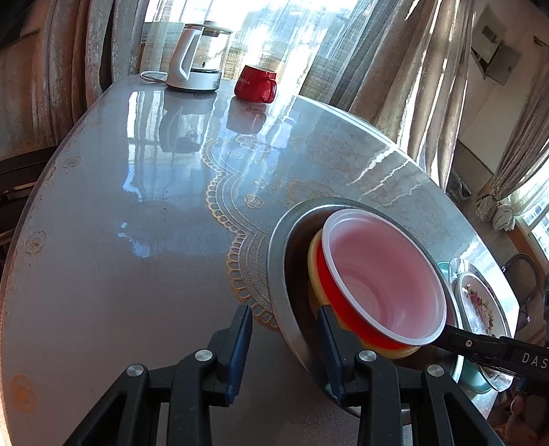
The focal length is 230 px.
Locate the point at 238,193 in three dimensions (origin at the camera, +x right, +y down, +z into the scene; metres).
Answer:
(-0.037, -0.031, 0.238)

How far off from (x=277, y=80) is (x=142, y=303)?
1.08m

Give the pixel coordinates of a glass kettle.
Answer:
(199, 58)

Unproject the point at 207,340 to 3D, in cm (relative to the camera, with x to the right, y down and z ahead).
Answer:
(-4.2, 7.2, 12.7)

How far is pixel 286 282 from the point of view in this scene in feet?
0.40

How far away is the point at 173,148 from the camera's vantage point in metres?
0.26

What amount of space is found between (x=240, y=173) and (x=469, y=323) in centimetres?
30.6

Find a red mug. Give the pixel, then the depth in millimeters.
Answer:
(256, 83), 461 millimeters

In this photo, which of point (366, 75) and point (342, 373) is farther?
point (366, 75)

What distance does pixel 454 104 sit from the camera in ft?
3.21

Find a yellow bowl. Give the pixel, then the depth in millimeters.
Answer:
(316,285), 121 millimeters

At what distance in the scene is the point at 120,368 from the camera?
9.3 cm

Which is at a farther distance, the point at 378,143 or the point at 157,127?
the point at 378,143

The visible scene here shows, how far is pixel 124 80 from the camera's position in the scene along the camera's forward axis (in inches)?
17.47

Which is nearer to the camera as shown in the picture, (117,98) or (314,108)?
(117,98)

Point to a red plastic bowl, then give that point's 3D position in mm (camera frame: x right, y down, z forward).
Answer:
(383, 273), at (94, 42, 182)

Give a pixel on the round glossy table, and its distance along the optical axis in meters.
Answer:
(114, 232), 0.156 meters

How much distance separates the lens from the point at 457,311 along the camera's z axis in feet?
0.48

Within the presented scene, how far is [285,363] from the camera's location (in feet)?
0.43

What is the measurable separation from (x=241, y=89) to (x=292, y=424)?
1.909 feet

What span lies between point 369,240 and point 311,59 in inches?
42.72

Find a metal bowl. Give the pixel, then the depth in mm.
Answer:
[280, 258], 128 mm

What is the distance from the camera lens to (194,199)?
211 millimetres
